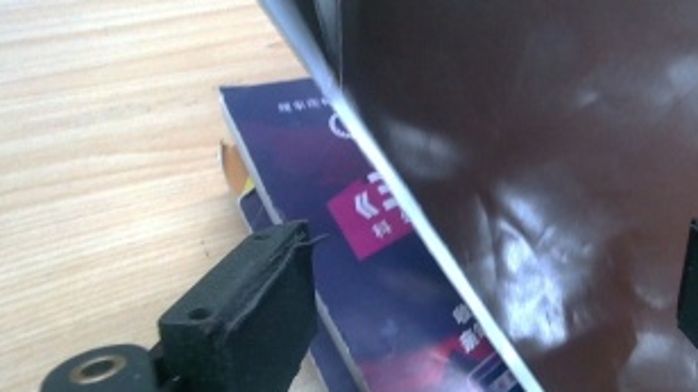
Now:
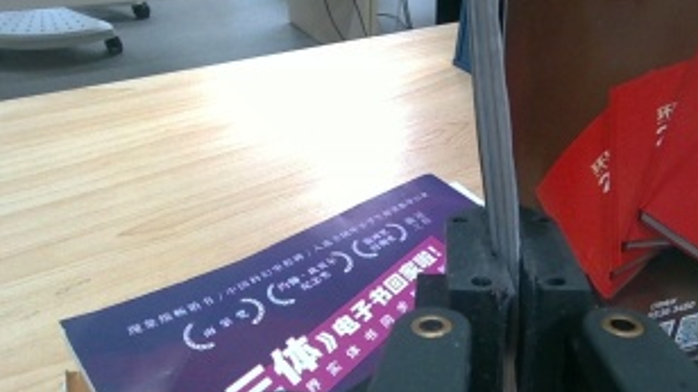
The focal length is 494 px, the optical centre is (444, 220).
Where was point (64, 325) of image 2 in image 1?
[225, 93]
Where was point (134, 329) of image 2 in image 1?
[284, 107]
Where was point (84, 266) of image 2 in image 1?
[237, 68]
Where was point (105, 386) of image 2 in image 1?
[256, 149]
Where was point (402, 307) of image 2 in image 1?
hidden
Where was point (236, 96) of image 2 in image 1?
out of view
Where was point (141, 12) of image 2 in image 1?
out of view
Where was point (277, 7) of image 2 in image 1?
out of view
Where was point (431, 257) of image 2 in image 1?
hidden
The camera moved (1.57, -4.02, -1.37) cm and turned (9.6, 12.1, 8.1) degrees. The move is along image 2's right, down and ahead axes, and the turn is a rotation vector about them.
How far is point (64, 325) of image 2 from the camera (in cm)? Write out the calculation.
Match in image 1: (225, 93)
Lens distortion: small
Without the rotation = (225, 93) rotated by (-9.6, -12.1, -8.1) degrees = (81, 211)
Shift in y = 211 - 325 = -114 px
Pixels from centre = 211 - 220 = -9 px
Depth = (focal length * move down - pixels from centre * move ahead) / shift = (494 * (-4.02) - (-9) * (-1.37)) / (-114) = (-1985.88 - 12.33) / (-114) = -1998.21 / (-114) = 17.5 cm
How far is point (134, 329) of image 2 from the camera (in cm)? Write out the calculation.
Match in image 1: (284, 107)
Lens distortion: small
Without the rotation = (284, 107) rotated by (-9.6, -12.1, -8.1) degrees = (153, 218)
Shift in y = 218 - 329 = -111 px
Pixels from centre = 218 - 220 = -2 px
Depth = (focal length * move down - pixels from centre * move ahead) / shift = (494 * (-4.02) - (-2) * (-1.37)) / (-111) = (-1985.88 - 2.74) / (-111) = -1988.62 / (-111) = 17.9 cm
